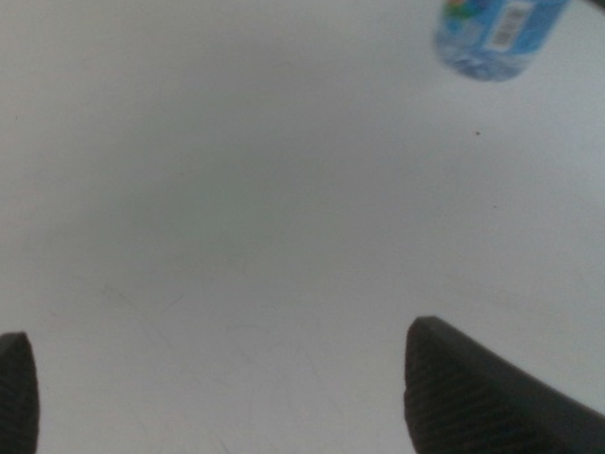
> Compared with the jaws, is the held bottle at column 497, row 20 on the left or the right?
Right
> How much up-down offset separates the held bottle at column 497, row 20 from the TCP's approach line in the tool frame? Measure in cm.
Up by 4.3 centimetres
> What forward advance puts the fingertips level with the held bottle at column 497, row 20? Measure in cm.
28.0 centimetres
